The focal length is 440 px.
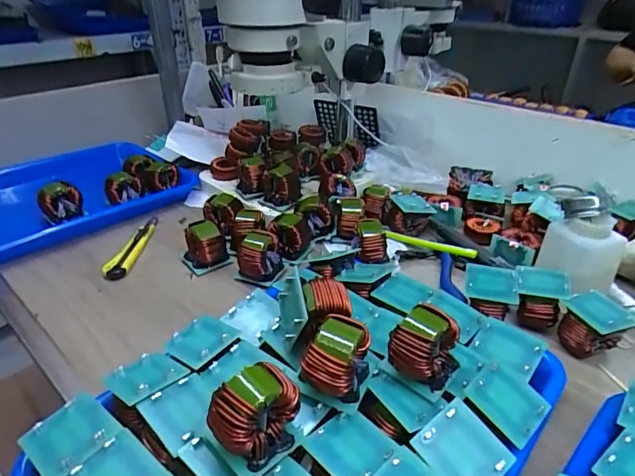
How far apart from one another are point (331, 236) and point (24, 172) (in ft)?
1.721

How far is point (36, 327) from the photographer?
432mm

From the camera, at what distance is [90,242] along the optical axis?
56.7cm

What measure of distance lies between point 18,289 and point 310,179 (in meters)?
0.389

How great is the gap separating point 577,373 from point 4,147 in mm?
1253

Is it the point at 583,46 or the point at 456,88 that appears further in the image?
the point at 583,46

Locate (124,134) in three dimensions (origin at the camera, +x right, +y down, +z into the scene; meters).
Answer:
(-0.433, -0.231, 0.996)

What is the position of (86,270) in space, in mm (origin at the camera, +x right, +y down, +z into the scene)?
(-267, 38, 513)

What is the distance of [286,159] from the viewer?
2.008 feet

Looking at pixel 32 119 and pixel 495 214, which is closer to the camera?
pixel 495 214

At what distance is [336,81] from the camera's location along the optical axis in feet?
2.212

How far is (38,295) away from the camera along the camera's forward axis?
477 millimetres

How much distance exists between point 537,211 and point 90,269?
20.97 inches

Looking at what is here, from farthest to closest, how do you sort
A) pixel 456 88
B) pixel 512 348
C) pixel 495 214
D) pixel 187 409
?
pixel 456 88
pixel 495 214
pixel 512 348
pixel 187 409

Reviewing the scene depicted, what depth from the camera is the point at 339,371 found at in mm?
270

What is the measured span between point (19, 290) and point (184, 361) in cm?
27.6

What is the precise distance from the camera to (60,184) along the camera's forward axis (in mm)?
596

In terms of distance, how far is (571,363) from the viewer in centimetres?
39.3

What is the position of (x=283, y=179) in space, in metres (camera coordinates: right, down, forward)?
(-0.043, -0.076, 0.575)

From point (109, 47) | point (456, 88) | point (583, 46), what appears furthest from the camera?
point (583, 46)

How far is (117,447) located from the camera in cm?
26.7

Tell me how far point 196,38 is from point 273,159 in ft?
3.932

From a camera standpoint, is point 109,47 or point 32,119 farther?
point 109,47
